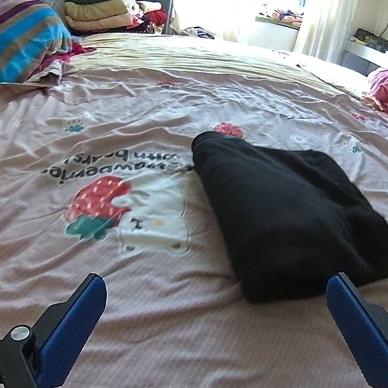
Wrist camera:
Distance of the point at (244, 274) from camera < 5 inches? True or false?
false
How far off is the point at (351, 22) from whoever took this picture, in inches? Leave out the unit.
89.3
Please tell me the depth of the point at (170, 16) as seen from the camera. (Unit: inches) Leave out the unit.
86.1
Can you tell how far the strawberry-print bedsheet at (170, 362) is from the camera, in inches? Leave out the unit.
6.8
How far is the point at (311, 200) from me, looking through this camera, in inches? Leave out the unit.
10.4
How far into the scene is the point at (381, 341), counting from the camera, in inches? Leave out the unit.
2.3
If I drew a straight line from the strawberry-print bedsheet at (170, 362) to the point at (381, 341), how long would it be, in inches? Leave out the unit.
6.2
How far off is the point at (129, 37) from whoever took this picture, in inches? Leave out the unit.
53.7
